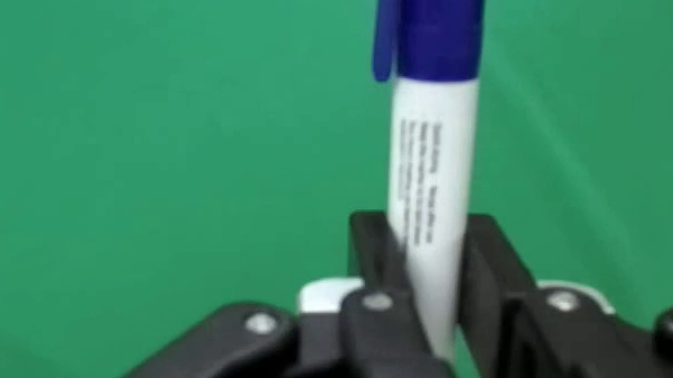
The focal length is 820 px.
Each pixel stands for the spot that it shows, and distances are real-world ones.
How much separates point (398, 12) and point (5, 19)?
440 mm

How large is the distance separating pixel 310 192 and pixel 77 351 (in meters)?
0.133

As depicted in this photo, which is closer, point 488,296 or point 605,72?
point 488,296

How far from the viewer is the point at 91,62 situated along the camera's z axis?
48.4cm

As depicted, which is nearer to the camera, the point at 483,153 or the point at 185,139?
the point at 483,153

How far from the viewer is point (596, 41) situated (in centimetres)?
44.8

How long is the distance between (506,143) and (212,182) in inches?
5.86

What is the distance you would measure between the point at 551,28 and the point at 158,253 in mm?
245

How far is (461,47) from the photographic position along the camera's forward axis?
5.81 inches

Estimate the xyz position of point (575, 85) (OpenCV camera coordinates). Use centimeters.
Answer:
(12.2, -5.3, 43.1)

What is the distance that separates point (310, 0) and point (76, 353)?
0.250 m

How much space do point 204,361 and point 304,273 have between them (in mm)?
269

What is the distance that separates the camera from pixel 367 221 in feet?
0.536

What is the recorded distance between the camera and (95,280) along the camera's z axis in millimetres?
388

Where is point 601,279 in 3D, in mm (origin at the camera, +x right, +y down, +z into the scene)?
(113, 39, 362)

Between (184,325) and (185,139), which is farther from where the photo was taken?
(185,139)

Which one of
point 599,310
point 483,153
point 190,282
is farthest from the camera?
point 483,153

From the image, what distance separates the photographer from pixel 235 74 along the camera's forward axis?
0.464 metres

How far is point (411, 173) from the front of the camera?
0.154 meters

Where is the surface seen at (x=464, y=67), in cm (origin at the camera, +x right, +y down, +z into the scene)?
(2.3, -2.2, 14.9)

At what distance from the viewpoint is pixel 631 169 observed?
1.298 feet

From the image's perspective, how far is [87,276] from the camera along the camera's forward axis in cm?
39.1

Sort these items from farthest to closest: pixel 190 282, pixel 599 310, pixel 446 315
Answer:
pixel 190 282, pixel 446 315, pixel 599 310
